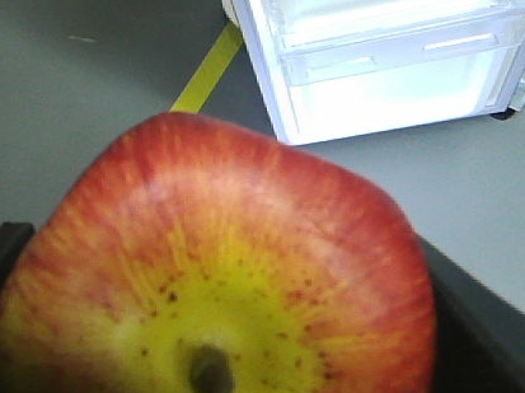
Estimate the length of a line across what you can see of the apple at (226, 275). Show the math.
Actual span ≈ 6.3 cm
Edges: (9, 275), (429, 275)
Span in pixels = 429 - 9 = 420 px
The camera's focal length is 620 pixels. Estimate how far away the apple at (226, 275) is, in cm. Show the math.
Distance = focal length * actual span / span in pixels = 620 * 6.3 / 420 = 9.3 cm
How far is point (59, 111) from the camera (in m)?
1.309
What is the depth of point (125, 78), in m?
1.299
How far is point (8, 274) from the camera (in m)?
0.097
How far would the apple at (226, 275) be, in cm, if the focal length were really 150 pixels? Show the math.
Distance = focal length * actual span / span in pixels = 150 * 6.3 / 420 = 2.2 cm
